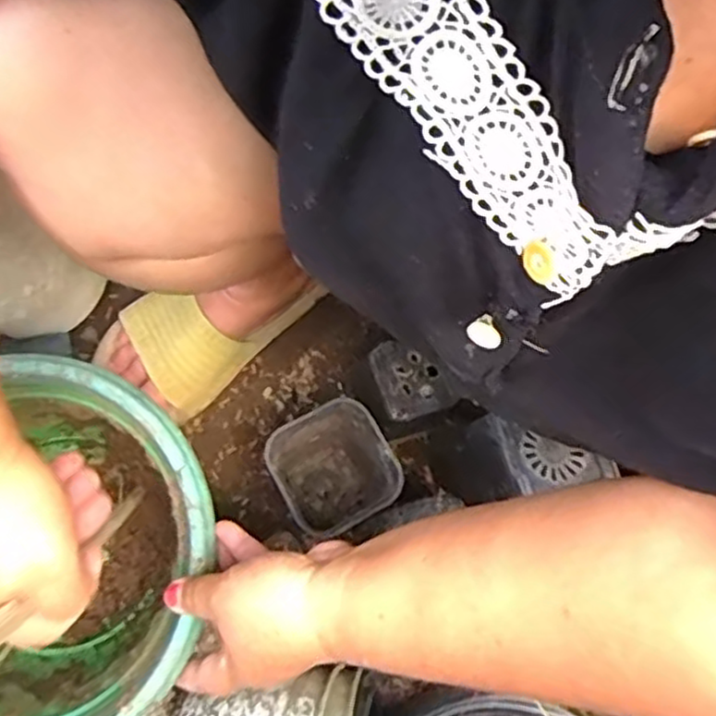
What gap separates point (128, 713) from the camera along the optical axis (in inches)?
16.45

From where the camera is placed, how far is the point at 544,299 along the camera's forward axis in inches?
8.55

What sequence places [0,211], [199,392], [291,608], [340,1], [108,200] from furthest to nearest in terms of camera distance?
[199,392] → [0,211] → [291,608] → [108,200] → [340,1]

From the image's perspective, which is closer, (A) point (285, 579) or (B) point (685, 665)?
(B) point (685, 665)

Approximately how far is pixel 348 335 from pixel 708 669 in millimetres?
445

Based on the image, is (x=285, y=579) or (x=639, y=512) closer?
(x=639, y=512)

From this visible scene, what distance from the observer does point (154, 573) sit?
57.5 centimetres

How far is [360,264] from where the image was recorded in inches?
10.59

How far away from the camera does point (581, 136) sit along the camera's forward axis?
169 mm

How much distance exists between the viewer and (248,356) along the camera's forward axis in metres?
0.631

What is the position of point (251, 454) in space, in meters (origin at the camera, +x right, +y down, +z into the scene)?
(-0.094, 0.083, 0.626)

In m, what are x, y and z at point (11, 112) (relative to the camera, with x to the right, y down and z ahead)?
(-0.120, -0.085, 0.228)

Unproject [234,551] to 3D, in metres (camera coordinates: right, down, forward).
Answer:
(-0.078, 0.119, 0.449)

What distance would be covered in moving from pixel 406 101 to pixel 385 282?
3.57 inches

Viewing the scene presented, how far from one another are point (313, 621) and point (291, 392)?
303mm

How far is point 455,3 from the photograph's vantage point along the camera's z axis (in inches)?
6.48

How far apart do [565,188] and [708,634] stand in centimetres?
16.9

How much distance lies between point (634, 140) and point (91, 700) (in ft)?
1.480

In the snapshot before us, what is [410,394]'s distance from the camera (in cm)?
57.2

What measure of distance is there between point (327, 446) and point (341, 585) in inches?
10.61

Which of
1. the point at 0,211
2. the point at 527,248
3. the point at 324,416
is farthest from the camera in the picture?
the point at 324,416

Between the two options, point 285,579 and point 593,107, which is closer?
point 593,107

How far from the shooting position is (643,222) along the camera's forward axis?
7.12 inches
